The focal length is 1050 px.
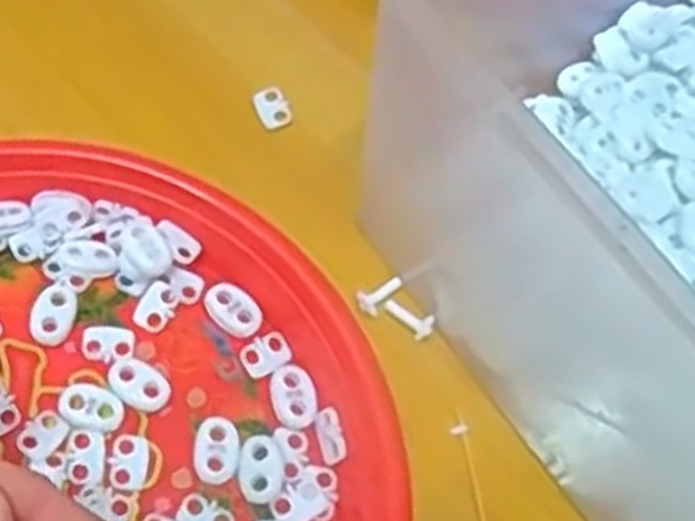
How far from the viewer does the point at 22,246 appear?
0.37m

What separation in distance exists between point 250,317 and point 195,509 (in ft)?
0.23

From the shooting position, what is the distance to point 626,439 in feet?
1.23

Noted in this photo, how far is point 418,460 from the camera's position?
38.0 cm

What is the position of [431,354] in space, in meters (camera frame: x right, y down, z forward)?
(0.029, 0.034, 0.396)

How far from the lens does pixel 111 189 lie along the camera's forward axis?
376mm

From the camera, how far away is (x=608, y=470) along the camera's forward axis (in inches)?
14.81

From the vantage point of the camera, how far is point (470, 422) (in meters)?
0.39

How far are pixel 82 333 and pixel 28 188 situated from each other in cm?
5.8

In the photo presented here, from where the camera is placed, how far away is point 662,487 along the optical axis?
372 mm

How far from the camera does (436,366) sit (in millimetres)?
395

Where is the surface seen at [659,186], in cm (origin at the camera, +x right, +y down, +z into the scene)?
(11.2, -2.8, 41.6)

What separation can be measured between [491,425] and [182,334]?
11.4 cm

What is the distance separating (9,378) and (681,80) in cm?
28.2

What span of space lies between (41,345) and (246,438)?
7.9 centimetres

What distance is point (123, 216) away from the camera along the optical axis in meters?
0.38

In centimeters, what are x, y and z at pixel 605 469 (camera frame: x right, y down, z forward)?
(8.4, 7.0, 37.6)
